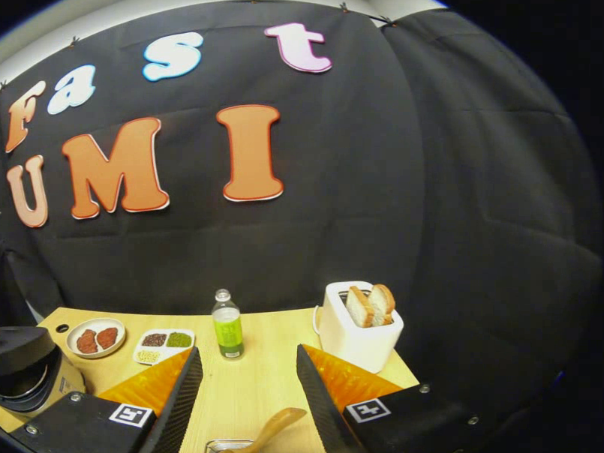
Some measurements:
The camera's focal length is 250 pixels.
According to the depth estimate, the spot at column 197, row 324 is 59 centimeters from the camera.
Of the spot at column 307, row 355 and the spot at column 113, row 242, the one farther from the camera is the spot at column 113, row 242.
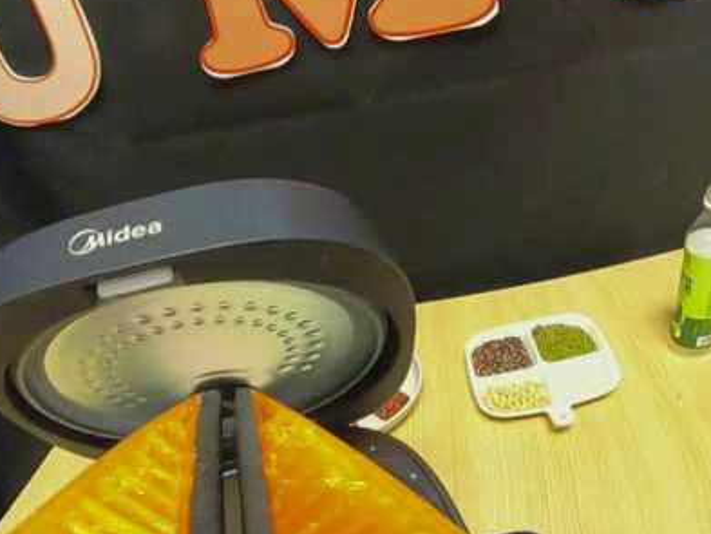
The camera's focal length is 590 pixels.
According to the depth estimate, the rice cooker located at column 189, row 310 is 25 centimeters from the camera.
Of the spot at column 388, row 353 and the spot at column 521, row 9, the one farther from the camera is the spot at column 521, row 9.
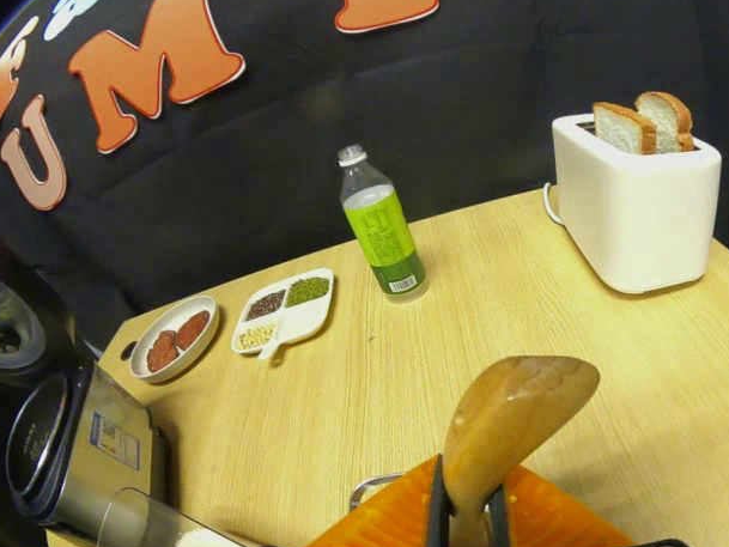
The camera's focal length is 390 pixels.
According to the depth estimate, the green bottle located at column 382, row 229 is 40 centimeters from the camera.
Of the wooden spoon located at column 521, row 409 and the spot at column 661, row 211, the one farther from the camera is the spot at column 661, row 211.
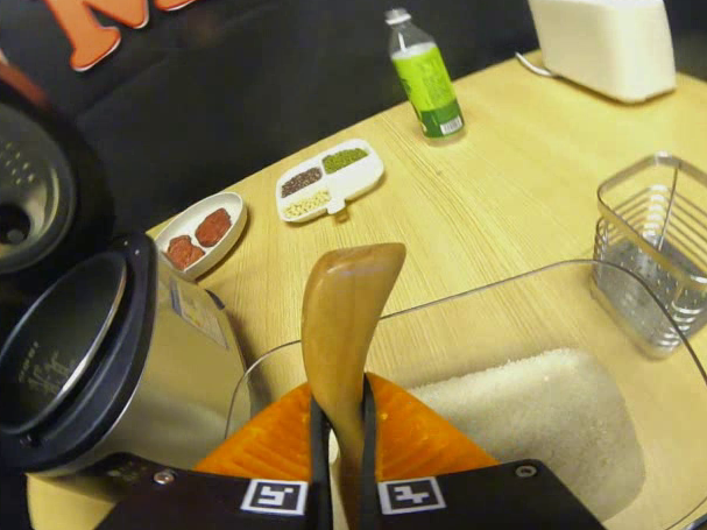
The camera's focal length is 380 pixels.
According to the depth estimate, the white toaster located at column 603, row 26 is 27 centimeters from the camera.
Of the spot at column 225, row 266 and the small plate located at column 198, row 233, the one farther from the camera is the small plate located at column 198, row 233.
